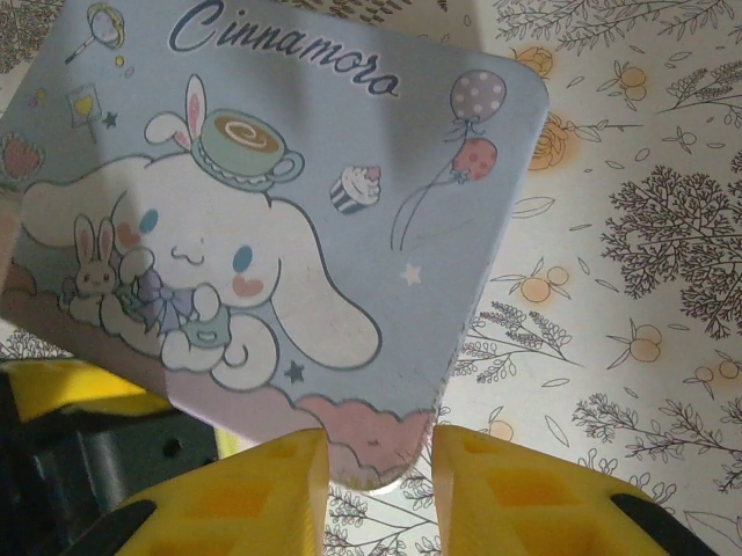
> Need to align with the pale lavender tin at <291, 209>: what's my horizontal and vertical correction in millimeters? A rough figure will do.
Left: 22 mm and up: 38 mm.
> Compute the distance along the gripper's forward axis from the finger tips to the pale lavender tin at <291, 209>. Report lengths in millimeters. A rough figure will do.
45 mm.
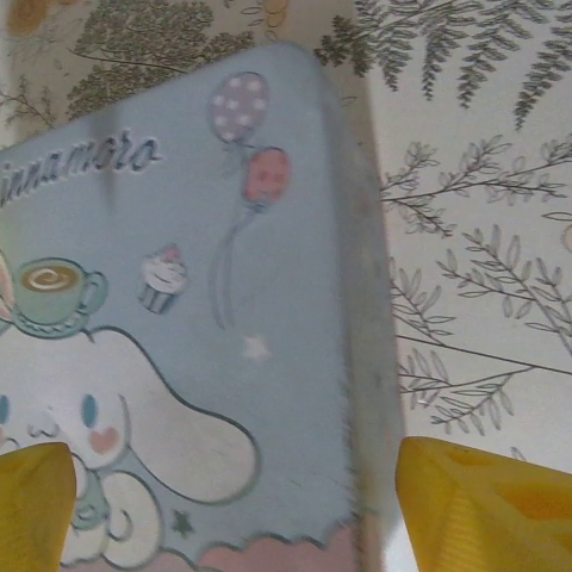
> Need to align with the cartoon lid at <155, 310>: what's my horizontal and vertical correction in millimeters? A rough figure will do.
Left: 19 mm and up: 19 mm.
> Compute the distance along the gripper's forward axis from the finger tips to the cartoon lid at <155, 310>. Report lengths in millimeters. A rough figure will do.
29 mm.
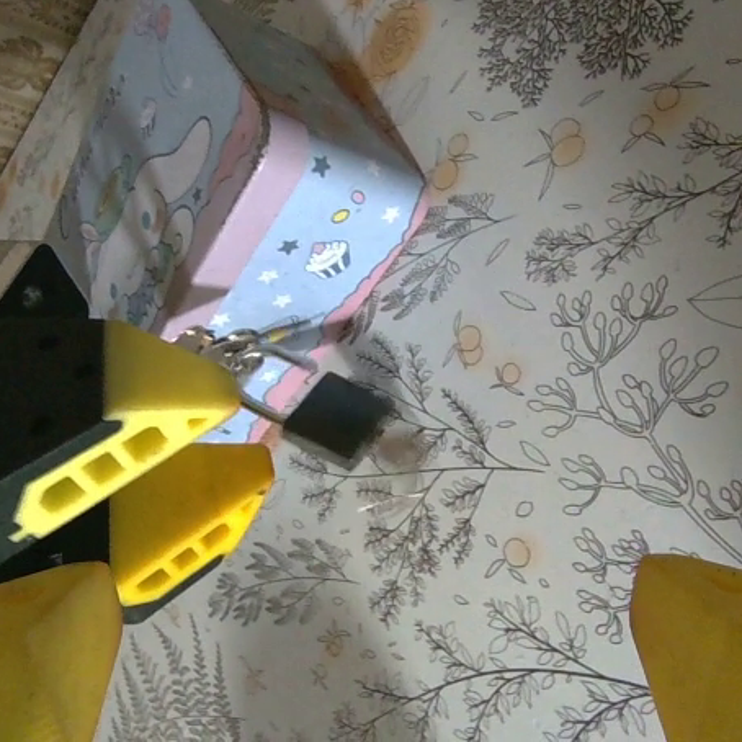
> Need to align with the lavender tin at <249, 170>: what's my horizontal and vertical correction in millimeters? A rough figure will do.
Left: 34 mm and up: 41 mm.
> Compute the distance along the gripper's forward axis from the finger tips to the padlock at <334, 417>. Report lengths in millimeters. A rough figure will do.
122 mm.
